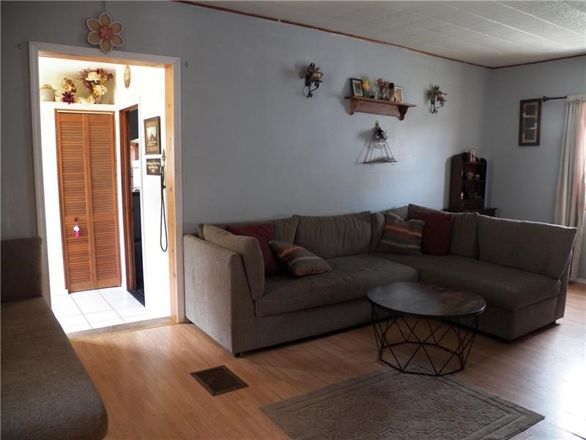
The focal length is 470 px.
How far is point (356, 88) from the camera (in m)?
4.585
